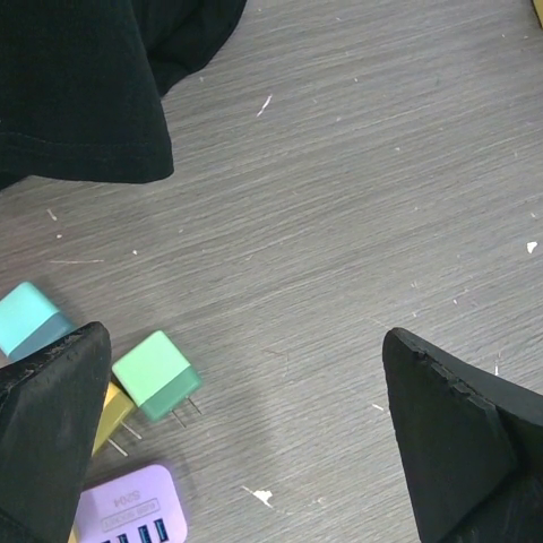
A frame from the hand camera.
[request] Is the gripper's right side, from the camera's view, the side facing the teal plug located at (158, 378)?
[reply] no
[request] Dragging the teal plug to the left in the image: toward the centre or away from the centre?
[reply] away from the centre
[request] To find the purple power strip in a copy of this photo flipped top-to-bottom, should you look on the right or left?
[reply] left
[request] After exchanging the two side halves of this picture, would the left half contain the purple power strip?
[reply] no
